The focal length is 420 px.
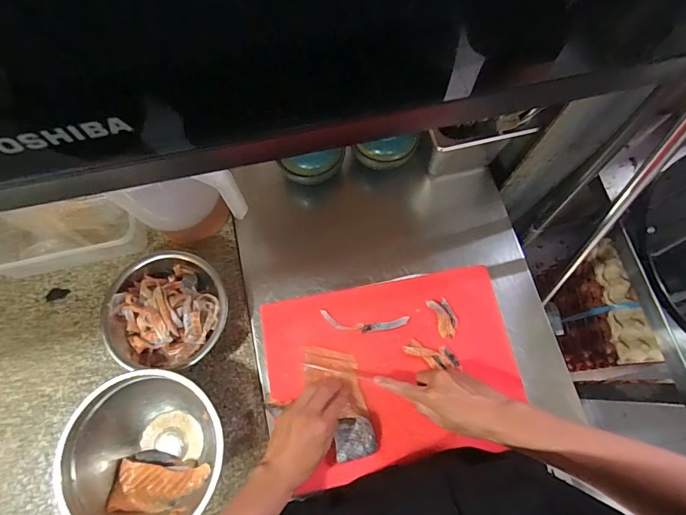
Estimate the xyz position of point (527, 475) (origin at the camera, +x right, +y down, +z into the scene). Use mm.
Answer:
(169, 200, 388)

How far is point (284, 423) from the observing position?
0.558 meters

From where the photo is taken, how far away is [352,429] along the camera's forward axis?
61.2 centimetres

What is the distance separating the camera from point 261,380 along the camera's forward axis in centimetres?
66.7

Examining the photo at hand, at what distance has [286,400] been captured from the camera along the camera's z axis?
0.638m

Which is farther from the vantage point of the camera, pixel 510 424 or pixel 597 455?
pixel 510 424

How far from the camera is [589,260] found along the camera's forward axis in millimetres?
1063

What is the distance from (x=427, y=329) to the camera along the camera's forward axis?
669 millimetres

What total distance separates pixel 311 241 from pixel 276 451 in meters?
0.418

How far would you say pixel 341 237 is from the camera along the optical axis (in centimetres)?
86.6

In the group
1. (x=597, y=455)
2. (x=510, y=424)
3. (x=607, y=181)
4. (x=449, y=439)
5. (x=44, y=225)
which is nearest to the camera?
(x=597, y=455)

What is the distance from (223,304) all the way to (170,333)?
89 millimetres

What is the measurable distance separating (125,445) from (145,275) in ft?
0.854

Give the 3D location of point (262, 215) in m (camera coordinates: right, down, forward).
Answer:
(-0.153, -0.080, 0.779)

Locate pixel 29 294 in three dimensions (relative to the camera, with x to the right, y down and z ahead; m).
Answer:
(-0.546, 0.064, 0.715)

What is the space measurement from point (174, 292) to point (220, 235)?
0.139 meters

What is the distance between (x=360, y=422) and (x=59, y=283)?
1.862 ft

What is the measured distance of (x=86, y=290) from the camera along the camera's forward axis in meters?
0.712

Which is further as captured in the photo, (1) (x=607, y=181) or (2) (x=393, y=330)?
(1) (x=607, y=181)

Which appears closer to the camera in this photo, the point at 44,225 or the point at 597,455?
the point at 597,455

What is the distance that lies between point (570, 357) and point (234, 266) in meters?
0.990

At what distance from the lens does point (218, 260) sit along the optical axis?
2.375 ft

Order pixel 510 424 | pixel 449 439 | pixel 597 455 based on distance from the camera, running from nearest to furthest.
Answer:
pixel 597 455
pixel 510 424
pixel 449 439
